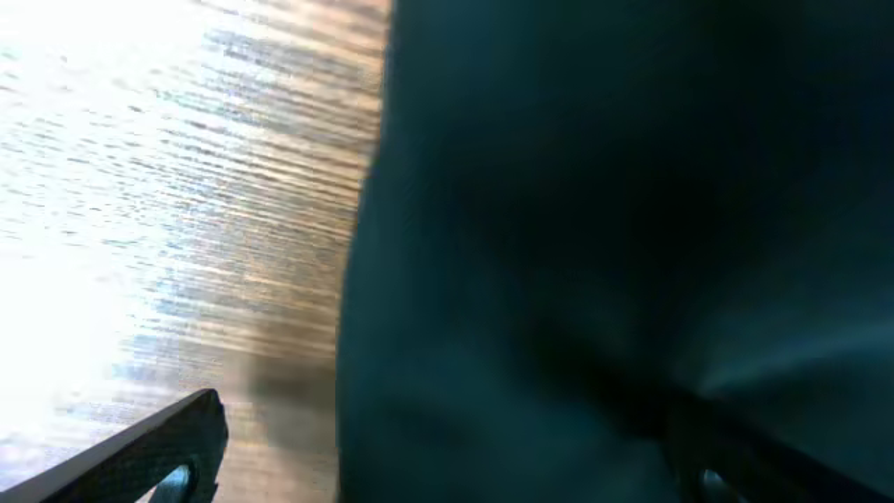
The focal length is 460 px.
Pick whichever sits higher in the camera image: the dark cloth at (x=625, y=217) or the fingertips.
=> The dark cloth at (x=625, y=217) is higher in the camera image.
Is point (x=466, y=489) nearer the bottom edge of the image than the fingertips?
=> Yes.
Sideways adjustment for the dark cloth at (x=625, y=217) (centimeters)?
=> Seen from the wrist camera, the dark cloth at (x=625, y=217) is offset from the fingertips by 3.8 cm right.
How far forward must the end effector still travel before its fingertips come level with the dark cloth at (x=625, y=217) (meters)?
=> To be level with the dark cloth at (x=625, y=217), the gripper must still advance 0.018 m.
